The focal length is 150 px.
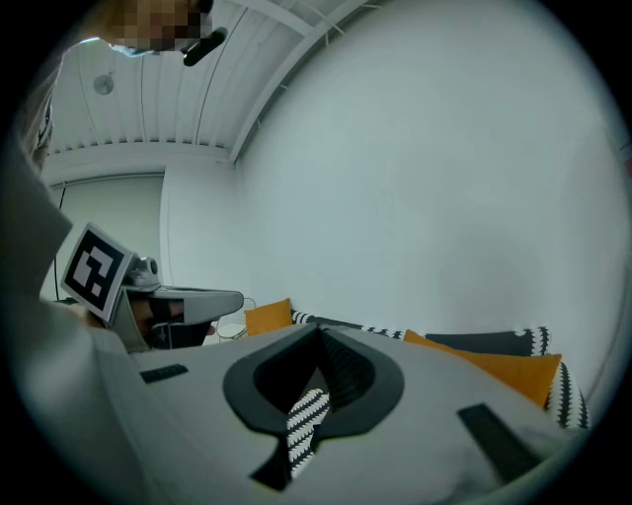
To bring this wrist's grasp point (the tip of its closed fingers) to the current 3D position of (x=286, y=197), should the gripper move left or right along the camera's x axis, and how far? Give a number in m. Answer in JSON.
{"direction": "left", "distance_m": 0.233}

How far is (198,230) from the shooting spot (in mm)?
1556

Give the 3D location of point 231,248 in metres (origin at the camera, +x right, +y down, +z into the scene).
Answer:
(-1.107, -0.036, 1.783)

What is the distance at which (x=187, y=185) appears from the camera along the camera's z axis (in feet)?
4.90

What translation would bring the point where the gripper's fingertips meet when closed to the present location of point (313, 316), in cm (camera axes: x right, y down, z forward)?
(-1.7, 41.8, 91.6)

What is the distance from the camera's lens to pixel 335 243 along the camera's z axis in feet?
2.75

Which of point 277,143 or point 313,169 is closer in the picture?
point 313,169

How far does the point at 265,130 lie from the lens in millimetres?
1375

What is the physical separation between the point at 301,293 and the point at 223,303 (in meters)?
1.02

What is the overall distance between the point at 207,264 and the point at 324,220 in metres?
1.57

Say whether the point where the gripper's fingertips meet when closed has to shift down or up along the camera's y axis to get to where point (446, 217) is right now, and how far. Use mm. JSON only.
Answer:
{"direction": "up", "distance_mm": 177}

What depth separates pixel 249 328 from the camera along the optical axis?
1.01 m

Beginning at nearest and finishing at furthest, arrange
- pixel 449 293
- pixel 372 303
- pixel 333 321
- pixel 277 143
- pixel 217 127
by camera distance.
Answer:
pixel 449 293 → pixel 372 303 → pixel 333 321 → pixel 277 143 → pixel 217 127

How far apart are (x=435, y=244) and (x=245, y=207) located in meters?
2.01

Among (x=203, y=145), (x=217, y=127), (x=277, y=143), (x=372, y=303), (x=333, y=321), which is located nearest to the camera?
(x=372, y=303)

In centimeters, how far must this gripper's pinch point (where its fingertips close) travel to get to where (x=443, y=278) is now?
60.9

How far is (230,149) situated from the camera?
1.86 metres

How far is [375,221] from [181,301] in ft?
2.31

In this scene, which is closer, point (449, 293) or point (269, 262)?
point (449, 293)

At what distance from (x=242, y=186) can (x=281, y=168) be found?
1.04 m

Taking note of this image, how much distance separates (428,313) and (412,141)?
2.375 ft

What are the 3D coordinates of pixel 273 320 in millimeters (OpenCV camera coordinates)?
(-332, 526, 1047)

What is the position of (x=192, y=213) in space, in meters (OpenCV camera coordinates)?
(-1.564, -0.469, 1.521)

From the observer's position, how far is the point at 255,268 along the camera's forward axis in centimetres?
172.3

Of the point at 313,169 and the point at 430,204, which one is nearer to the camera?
the point at 430,204

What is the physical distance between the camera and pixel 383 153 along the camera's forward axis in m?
0.58

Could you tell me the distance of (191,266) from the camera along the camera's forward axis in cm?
145.1
